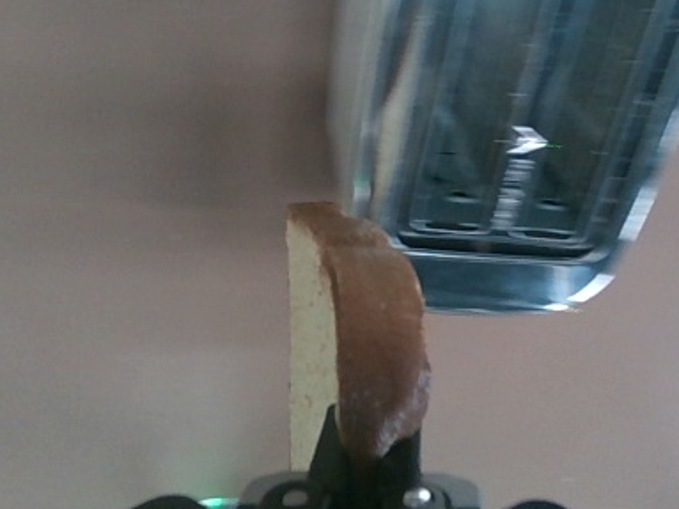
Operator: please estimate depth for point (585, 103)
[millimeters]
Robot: 321 millimetres.
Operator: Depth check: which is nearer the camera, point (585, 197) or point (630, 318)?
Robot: Point (585, 197).
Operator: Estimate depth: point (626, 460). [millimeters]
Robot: 746 millimetres.
